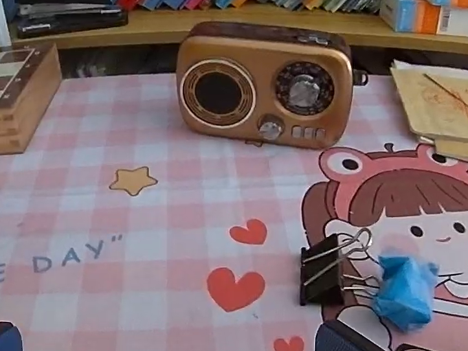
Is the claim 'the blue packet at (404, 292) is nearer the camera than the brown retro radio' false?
no
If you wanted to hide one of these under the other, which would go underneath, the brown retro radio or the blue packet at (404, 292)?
the blue packet
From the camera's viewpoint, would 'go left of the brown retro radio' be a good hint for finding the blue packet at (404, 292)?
no
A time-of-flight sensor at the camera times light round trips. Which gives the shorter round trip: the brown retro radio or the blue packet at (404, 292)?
the blue packet
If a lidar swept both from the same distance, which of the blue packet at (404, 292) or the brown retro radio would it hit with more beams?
the brown retro radio
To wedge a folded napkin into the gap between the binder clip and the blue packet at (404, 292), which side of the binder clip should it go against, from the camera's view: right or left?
right
